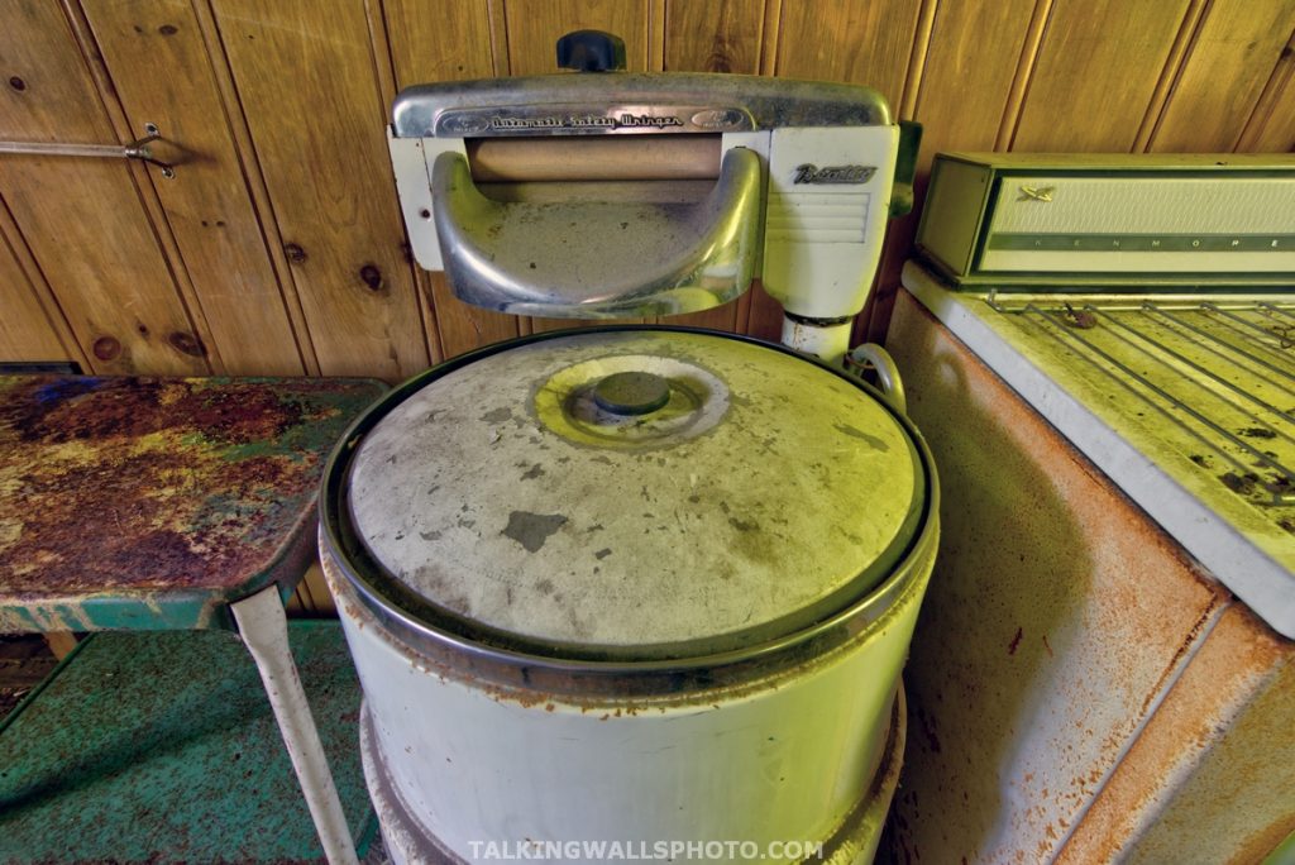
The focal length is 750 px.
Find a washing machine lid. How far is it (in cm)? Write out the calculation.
Pixel: (634, 495)
Endpoints: (343, 505), (923, 490)
Size in pixels = √((923 - 343)² + (505 - 490)²) = 580 px
Physical size ≈ 51.6 cm
Distance from the camera = focal length × physical size / size in pixels = 750 × 51.6 / 580 = 66.7 cm
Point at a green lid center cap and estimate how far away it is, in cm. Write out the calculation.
Pixel: (632, 392)
Endpoints: (593, 395), (668, 391)
Size in pixels = √((668 - 593)² + (395 - 391)²) = 75 px
Physical size ≈ 7.9 cm
Distance from the camera = focal length × physical size / size in pixels = 750 × 7.9 / 75 = 79.0 cm
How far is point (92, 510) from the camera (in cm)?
84.6
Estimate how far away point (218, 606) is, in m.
0.744
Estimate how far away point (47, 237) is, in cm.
109.2
